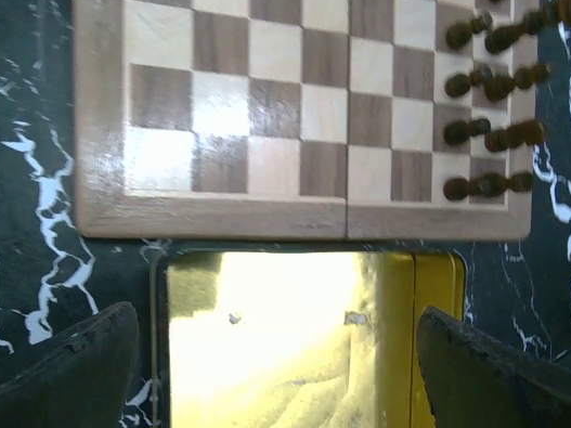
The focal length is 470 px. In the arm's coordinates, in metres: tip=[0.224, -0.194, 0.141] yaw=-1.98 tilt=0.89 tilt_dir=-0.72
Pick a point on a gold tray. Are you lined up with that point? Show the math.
Gold tray: pixel (302, 423)
Going straight down, the gripper lands at: (201, 282)
Offset right in the picture ≈ 0.062 m
Offset up in the picture ≈ -0.091 m
Picture right, in the arm's axes = (cos(yaw), sin(yaw)) = (cos(-1.98), sin(-1.98)) = (-0.398, -0.917)
Picture up, in the arm's axes = (-sin(yaw), cos(yaw)) = (0.917, -0.398)
Move = offset right × picture right + offset up × picture up = 0.062 × (-0.398, -0.917) + (-0.091) × (0.917, -0.398) = (-0.108, -0.021) m
Goal = tip + move = (0.224, -0.194) + (-0.108, -0.021) = (0.116, -0.215) m
Distance to move = √((-0.108)² + (-0.021)²) = 0.110 m
Lined up (within 0.02 m)? 0.110 ≥ 0.02, so no
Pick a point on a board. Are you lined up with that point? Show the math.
Board: pixel (263, 108)
Going straight down, the gripper lands at: (201, 282)
Offset right in the picture ≈ 0.029 m
Offset up in the picture ≈ 0.093 m
Picture right, in the arm's axes = (cos(yaw), sin(yaw)) = (cos(-1.98), sin(-1.98)) = (-0.398, -0.917)
Picture up, in the arm's axes = (-sin(yaw), cos(yaw)) = (0.917, -0.398)
Move = offset right × picture right + offset up × picture up = 0.029 × (-0.398, -0.917) + 0.093 × (0.917, -0.398) = (0.074, -0.064) m
Goal = tip + move = (0.224, -0.194) + (0.074, -0.064) = (0.298, -0.258) m
Distance to move = √(0.074² + (-0.064)²) = 0.098 m
Lined up (within 0.02 m)? 0.098 ≥ 0.02, so no
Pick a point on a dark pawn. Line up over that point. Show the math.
Dark pawn: pixel (462, 130)
Going straight down, the gripper lands at: (201, 282)
Offset right in the picture ≈ 0.148 m
Offset up in the picture ≈ 0.088 m
Picture right, in the arm's axes = (cos(yaw), sin(yaw)) = (cos(-1.98), sin(-1.98)) = (-0.398, -0.917)
Picture up, in the arm's axes = (-sin(yaw), cos(yaw)) = (0.917, -0.398)
Move = offset right × picture right + offset up × picture up = 0.148 × (-0.398, -0.917) + 0.088 × (0.917, -0.398) = (0.022, -0.171) m
Goal = tip + move = (0.224, -0.194) + (0.022, -0.171) = (0.246, -0.365) m
Distance to move = √(0.022² + (-0.171)²) = 0.172 m
Lined up to begin with (within 0.02 m)? 0.172 ≥ 0.02, so no
